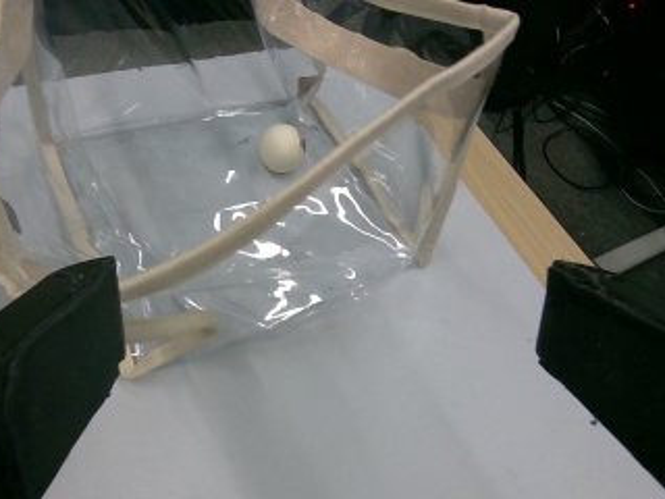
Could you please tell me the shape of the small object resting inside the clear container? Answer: Round, like a sphere
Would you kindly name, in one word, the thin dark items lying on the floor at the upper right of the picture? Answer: Cables
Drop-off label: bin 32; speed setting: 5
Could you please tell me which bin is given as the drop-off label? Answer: Bin 32
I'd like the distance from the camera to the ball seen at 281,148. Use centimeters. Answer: It's roughly 36.6 cm from the lens.
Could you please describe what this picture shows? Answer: A clear plastic bag or container with beige edging sits on a white surface with a small cream ball inside it, between two black gripper fingers.
